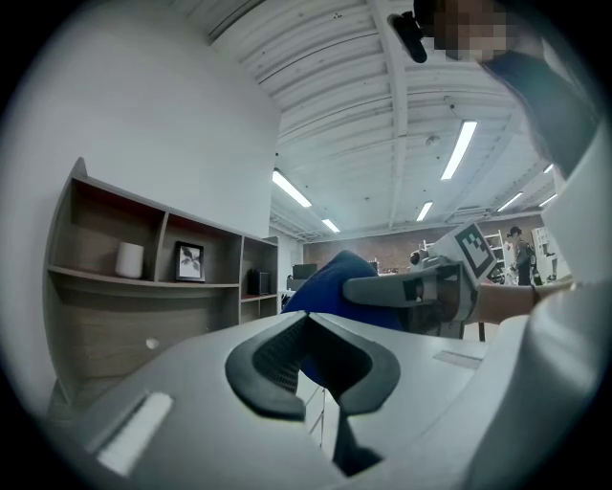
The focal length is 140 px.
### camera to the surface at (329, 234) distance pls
Roughly 558 centimetres from the viewpoint.

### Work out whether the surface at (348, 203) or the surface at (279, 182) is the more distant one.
The more distant is the surface at (348, 203).

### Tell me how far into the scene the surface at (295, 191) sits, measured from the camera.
Its depth is about 241 centimetres.

